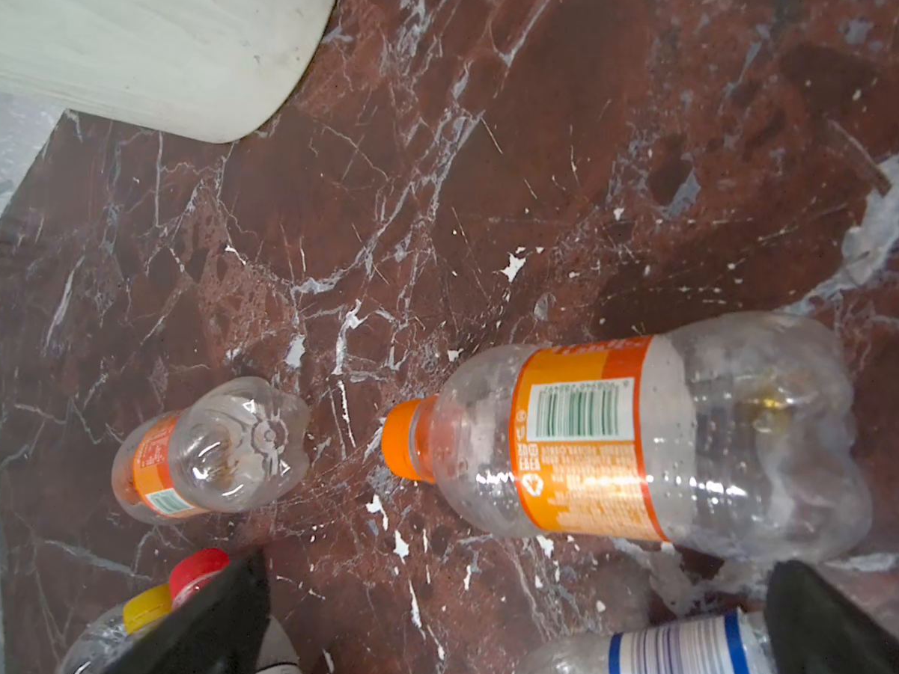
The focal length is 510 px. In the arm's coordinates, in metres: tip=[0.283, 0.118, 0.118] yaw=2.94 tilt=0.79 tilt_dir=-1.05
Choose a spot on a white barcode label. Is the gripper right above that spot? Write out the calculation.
White barcode label: at (576, 410)
Going straight down, the gripper lands at: (611, 507)
Error right in the picture ≈ -0.010 m
Error up in the picture ≈ 0.024 m
Picture right, in the arm's axes = (cos(yaw), sin(yaw)) = (cos(2.94), sin(2.94)) = (-0.980, 0.200)
Picture up, in the arm's axes = (-sin(yaw), cos(yaw)) = (-0.200, -0.980)
Move = error right × picture right + error up × picture up = -0.010 × (-0.980, 0.200) + 0.024 × (-0.200, -0.980) = (0.005, -0.026) m
New position = tip + move = (0.283, 0.118) + (0.005, -0.026) = (0.288, 0.092) m
Distance to move = √(0.005² + (-0.026)²) = 0.026 m
Lined up (within 0.02 m)? 0.026 ≥ 0.02, so no
